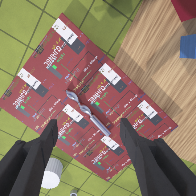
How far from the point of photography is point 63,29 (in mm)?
151

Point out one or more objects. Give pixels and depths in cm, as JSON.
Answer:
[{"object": "nut", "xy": [73, 193], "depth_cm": 25.6}, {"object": "cap", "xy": [52, 173], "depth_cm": 20.9}, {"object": "book", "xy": [93, 88], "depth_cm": 17.7}]

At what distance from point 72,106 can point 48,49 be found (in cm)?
7.9

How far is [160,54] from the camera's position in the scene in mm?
188

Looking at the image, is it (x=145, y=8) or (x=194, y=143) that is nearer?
(x=145, y=8)

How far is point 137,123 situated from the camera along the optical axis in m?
0.199

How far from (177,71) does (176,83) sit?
17mm

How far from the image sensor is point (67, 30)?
0.152 meters

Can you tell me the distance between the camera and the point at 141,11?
0.169 metres

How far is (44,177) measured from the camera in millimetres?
210

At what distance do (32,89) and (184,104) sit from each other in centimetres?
22.3

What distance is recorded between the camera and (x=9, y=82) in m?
0.185

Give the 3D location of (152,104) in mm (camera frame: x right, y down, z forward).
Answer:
(74, 9, 191)

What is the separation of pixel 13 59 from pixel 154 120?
0.217 m

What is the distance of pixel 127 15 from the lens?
17.1 centimetres

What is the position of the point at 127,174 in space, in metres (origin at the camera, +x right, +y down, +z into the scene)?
(0.054, 0.145, 0.258)
